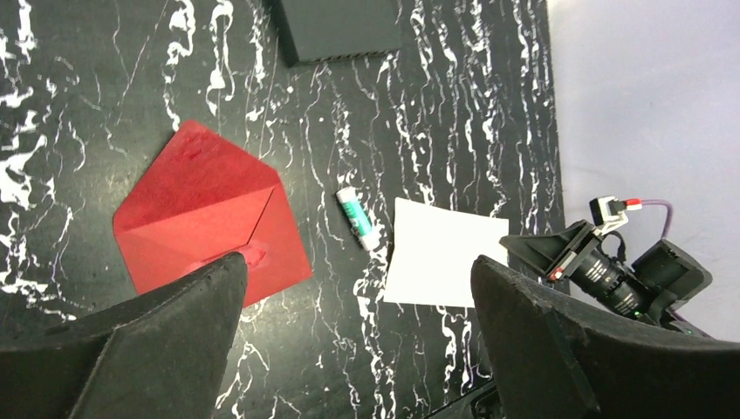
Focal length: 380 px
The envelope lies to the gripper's left.
